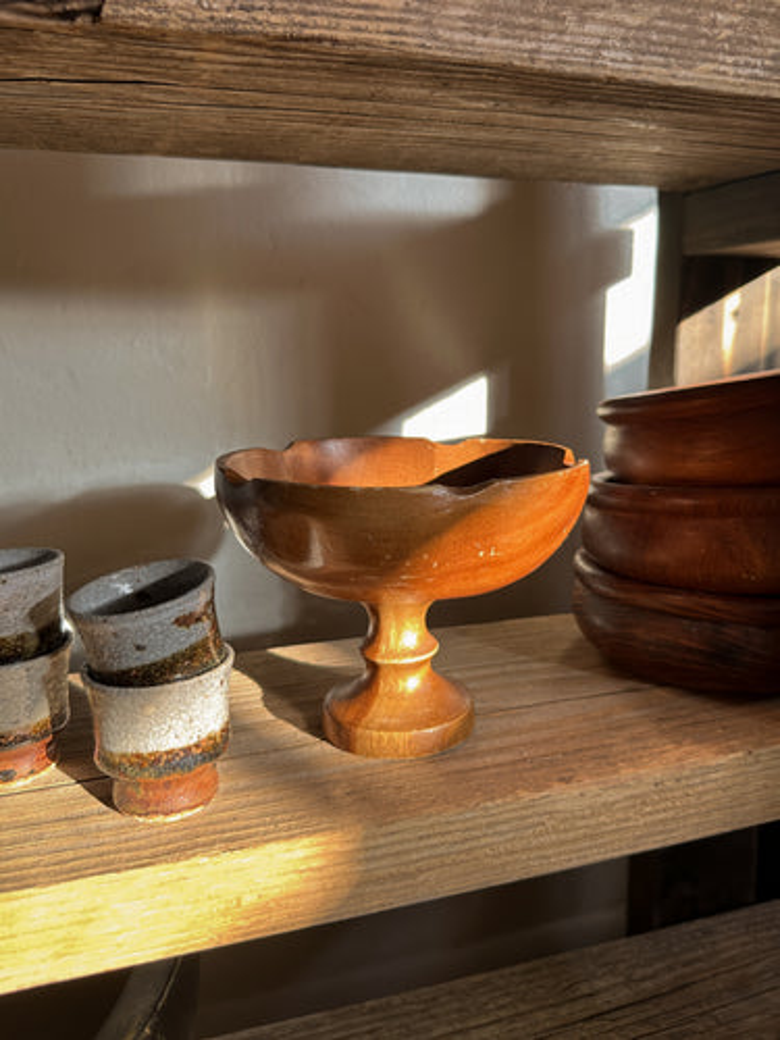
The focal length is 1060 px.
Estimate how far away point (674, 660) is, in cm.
66.2
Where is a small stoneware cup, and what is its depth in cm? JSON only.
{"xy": [163, 741], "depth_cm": 52.7}
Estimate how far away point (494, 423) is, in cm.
88.3
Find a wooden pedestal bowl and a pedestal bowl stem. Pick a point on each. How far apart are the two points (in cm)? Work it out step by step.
Wooden pedestal bowl: at (400, 554), depth ≈ 52.8 cm
Pedestal bowl stem: at (398, 691), depth ≈ 60.9 cm
Difference in the image plane ≈ 8.1 cm
Depth difference = 60.9 − 52.8 = 8.1 cm
Distance = √(difference in the image plane² + depth difference²) = √(8.1² + 8.1²) = 11.5 cm
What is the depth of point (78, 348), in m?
0.759
